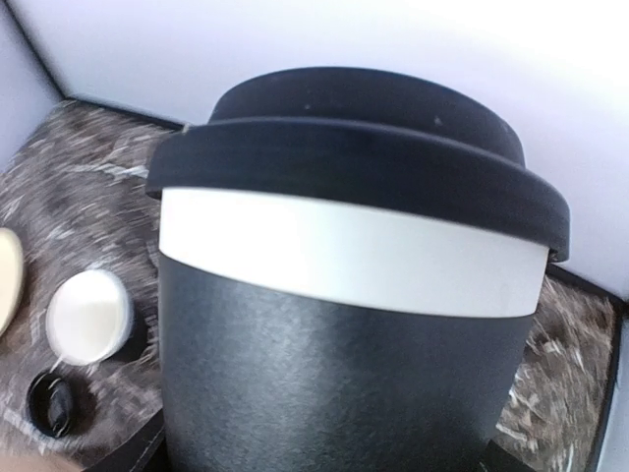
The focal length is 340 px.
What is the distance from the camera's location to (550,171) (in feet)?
0.932

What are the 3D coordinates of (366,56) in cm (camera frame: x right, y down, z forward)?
(5.9, -17.6, 29.4)

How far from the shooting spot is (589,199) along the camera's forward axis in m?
0.277

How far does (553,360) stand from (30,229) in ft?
2.611

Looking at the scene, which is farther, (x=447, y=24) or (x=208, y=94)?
(x=208, y=94)

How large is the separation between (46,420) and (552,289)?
0.682 m

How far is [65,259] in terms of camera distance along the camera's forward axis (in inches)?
16.10

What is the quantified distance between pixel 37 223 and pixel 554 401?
79.5 centimetres

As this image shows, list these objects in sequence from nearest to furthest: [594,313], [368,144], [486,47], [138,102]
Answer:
[368,144] → [486,47] → [594,313] → [138,102]

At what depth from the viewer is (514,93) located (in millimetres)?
244

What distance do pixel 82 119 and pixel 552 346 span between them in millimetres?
877

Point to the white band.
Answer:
[354,262]

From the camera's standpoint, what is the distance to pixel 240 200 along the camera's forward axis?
1.98 inches

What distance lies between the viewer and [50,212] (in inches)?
17.63

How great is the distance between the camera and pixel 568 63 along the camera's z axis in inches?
7.51

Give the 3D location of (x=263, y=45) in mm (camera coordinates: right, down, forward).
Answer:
(-47, -214, 335)

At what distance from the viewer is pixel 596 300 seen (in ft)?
1.147

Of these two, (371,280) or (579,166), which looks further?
(579,166)
